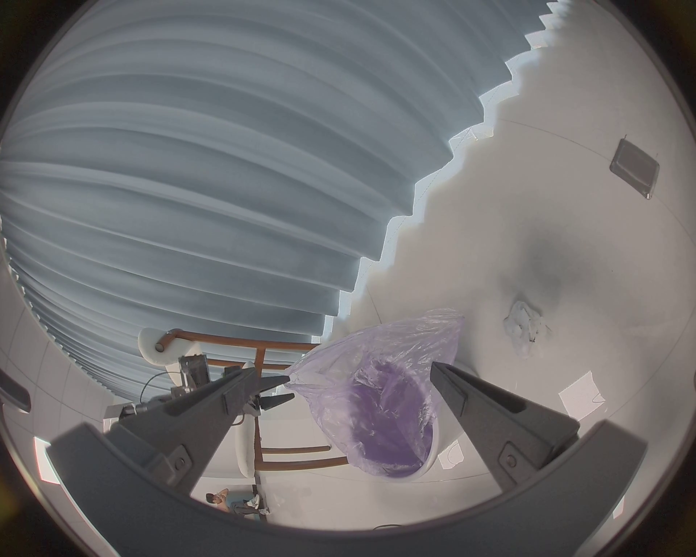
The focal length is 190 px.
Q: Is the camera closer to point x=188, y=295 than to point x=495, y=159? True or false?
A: false
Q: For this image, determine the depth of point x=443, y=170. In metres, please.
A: Approximately 0.534 m.
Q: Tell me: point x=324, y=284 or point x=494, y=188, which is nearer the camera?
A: It looks like point x=494, y=188 is nearer.
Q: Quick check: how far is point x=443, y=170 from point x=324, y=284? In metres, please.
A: That's roughly 0.607 m.
